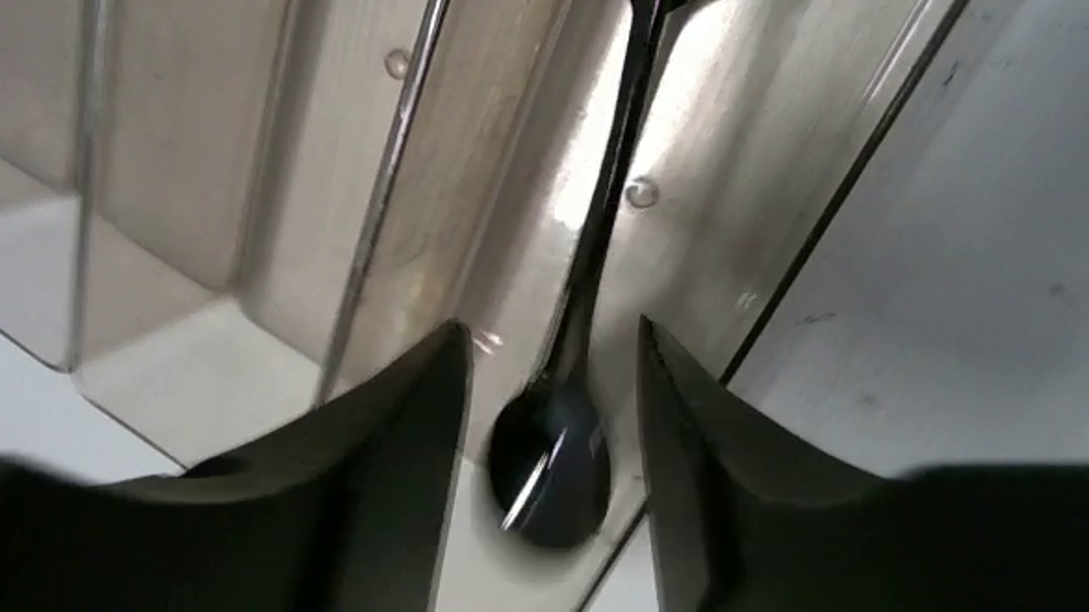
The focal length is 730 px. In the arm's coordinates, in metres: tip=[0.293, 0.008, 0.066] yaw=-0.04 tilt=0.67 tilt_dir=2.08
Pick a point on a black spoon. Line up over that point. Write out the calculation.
Black spoon: pixel (613, 175)
Spot straight below the gripper: (637, 262)
Error right in the picture ≈ -0.006 m
Error up in the picture ≈ 0.024 m
Picture right, in the arm's axes = (cos(yaw), sin(yaw)) = (cos(-0.04), sin(-0.04)) = (0.999, -0.040)
Picture up, in the arm's axes = (-sin(yaw), cos(yaw)) = (0.040, 0.999)
Move = error right × picture right + error up × picture up = -0.006 × (0.999, -0.040) + 0.024 × (0.040, 0.999) = (-0.005, 0.024) m
Goal = tip + move = (0.293, 0.008) + (-0.005, 0.024) = (0.288, 0.032) m
Distance to move = √((-0.005)² + 0.024²) = 0.025 m
Lined up before the move (within 0.02 m)? 0.025 ≥ 0.02, so no
